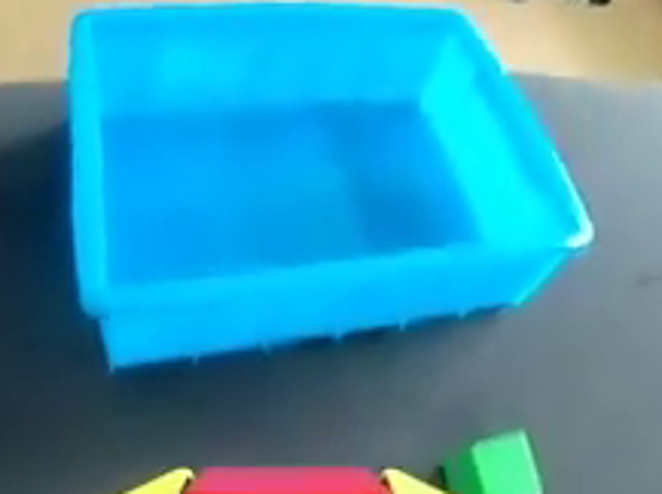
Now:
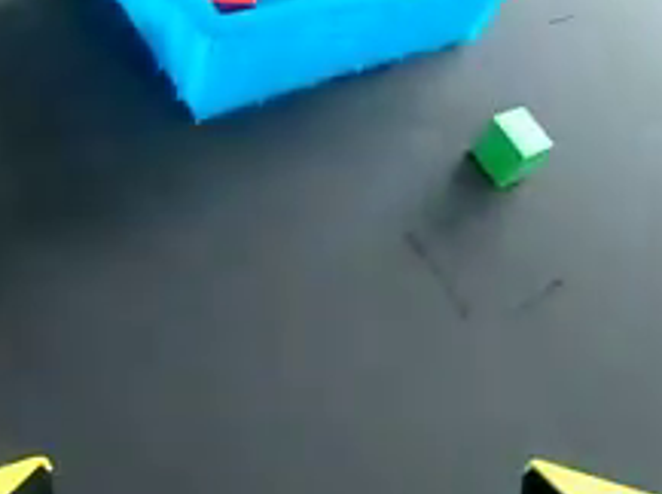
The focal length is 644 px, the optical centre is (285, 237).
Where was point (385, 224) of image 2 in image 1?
out of view
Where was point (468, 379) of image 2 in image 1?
out of view
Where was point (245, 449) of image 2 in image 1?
out of view
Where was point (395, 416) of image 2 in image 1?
out of view
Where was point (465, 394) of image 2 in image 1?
out of view
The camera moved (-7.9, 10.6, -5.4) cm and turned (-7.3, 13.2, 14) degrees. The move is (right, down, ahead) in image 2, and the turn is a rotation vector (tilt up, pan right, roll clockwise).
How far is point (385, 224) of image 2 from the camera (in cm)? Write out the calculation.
Match in image 1: out of view, so can't triangulate
Estimated depth ≈ 31.5 cm
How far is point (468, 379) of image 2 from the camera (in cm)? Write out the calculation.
Match in image 1: out of view, so can't triangulate
Estimated depth ≈ 28.1 cm
